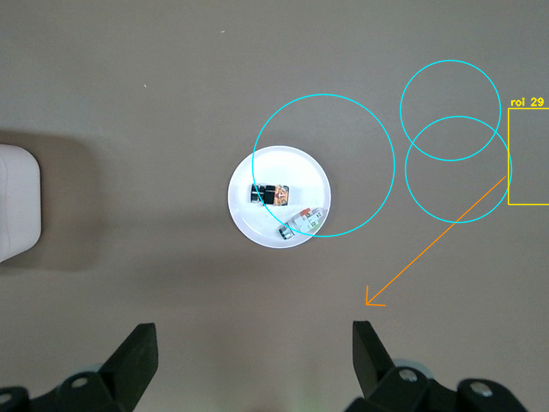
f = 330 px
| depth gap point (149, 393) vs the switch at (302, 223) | 0.09 meters. |
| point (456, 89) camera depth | 0.58 meters. |
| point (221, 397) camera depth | 0.67 meters. |
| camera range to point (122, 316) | 0.65 meters. |
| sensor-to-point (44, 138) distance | 0.61 meters. |
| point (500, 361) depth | 0.65 meters. |
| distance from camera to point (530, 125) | 0.58 meters. |
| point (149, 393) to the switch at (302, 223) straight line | 0.48 meters. |
